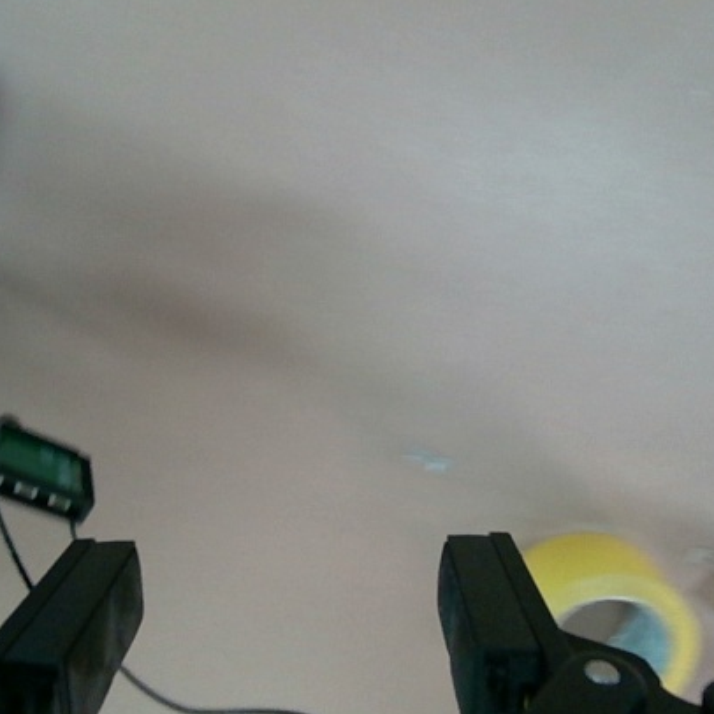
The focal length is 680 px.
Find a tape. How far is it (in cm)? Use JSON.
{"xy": [588, 568], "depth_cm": 42.4}
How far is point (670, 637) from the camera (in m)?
0.435
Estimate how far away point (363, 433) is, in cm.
43.3
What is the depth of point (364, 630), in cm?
46.5
